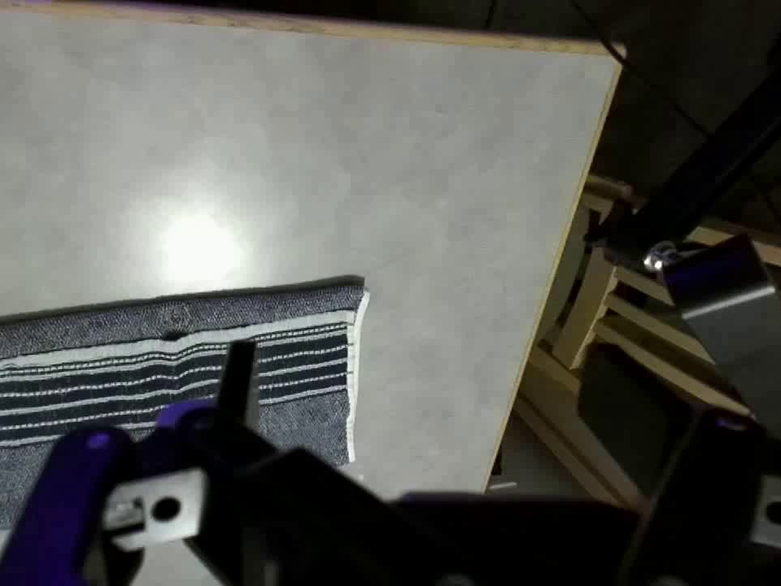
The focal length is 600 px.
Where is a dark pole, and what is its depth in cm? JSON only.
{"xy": [727, 146], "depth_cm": 36.2}
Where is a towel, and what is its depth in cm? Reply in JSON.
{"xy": [67, 395], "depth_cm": 58.8}
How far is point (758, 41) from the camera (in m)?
1.56
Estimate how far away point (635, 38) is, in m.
1.46
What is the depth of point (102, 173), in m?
0.51
